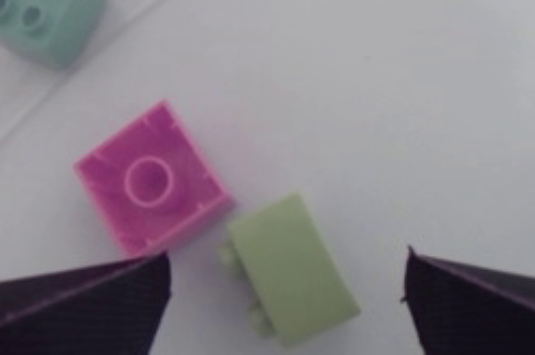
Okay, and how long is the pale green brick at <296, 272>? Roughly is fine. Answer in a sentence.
I make the pale green brick at <296, 272> about 3 centimetres.
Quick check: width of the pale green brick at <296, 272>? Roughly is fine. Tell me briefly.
About 2 centimetres.
